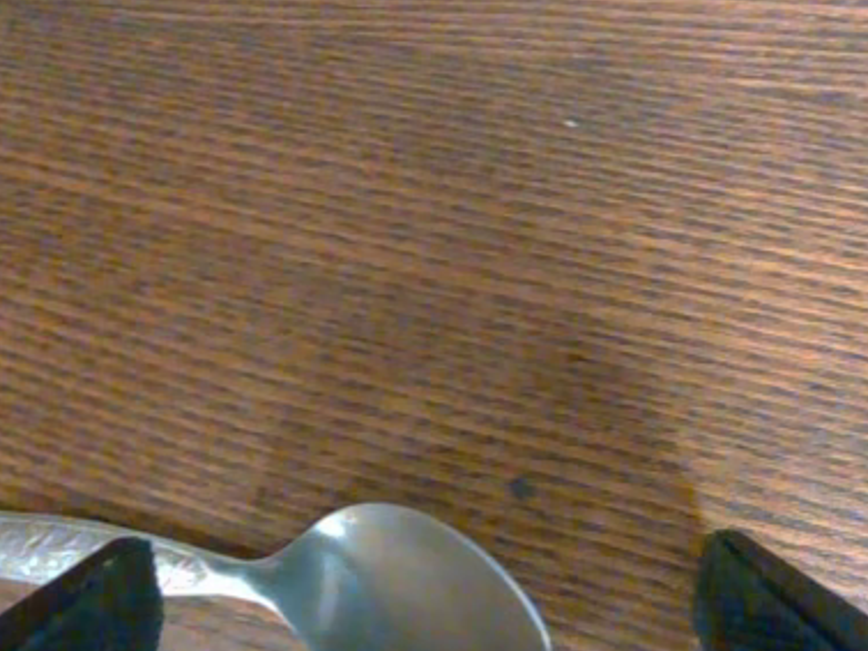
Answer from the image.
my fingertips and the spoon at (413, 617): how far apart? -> 1.1 cm
